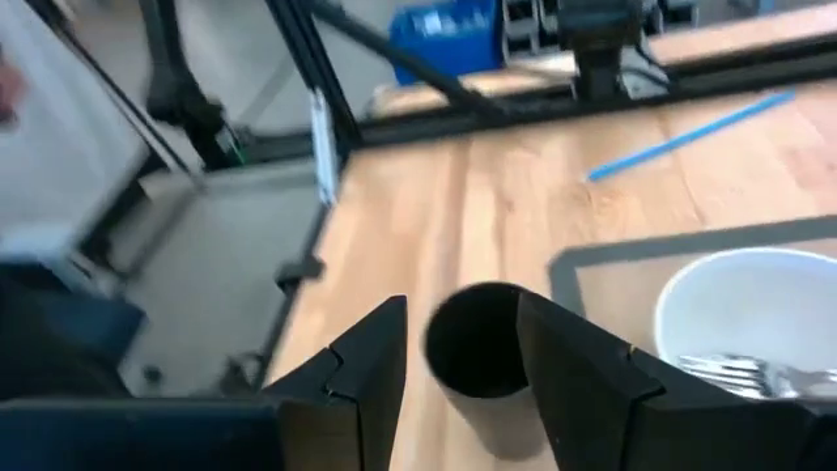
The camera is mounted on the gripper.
The fingertips will meet the metal fork at [753, 378] after a gripper-frame move of 8.4 in to the right, 5.2 in down and 5.4 in forward.
In the gripper's forward direction, the gap from the tips to the bowl at [748, 301] measures 6.9 in.
The bowl at [748, 301] is positioned to the gripper's right.
